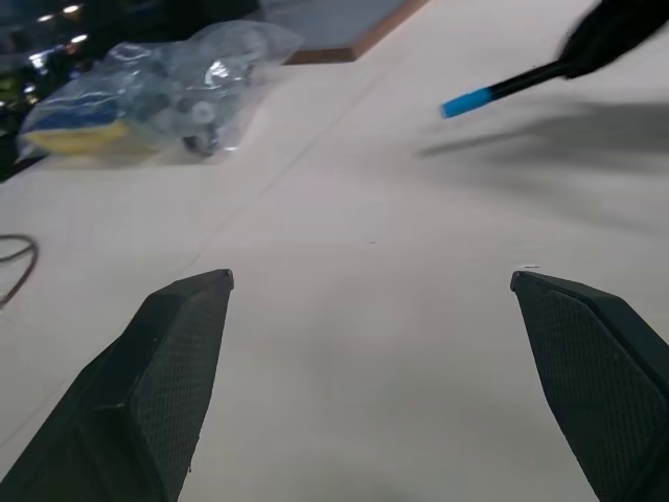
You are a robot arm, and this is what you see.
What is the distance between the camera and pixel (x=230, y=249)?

That's 28.2 centimetres.

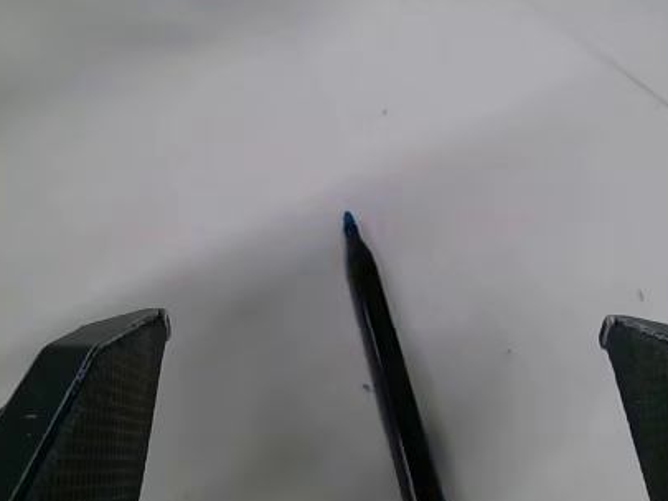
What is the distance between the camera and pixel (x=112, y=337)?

That's 8.1 centimetres.

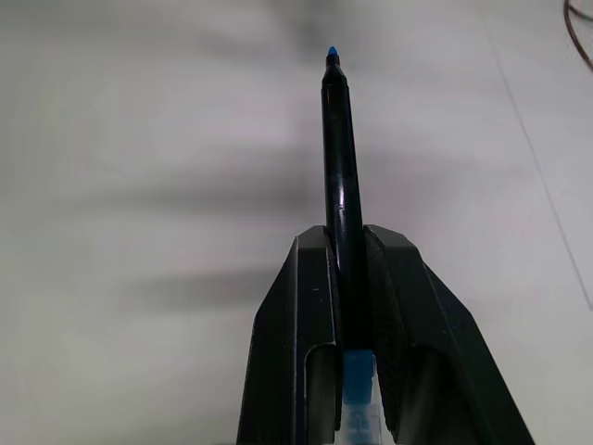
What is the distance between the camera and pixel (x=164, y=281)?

That's 15.4 centimetres.

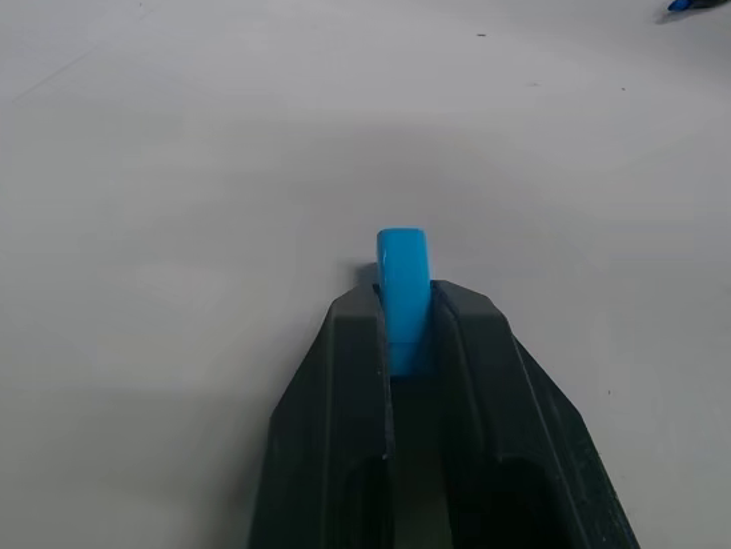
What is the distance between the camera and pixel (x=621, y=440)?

That's 8.7 centimetres.

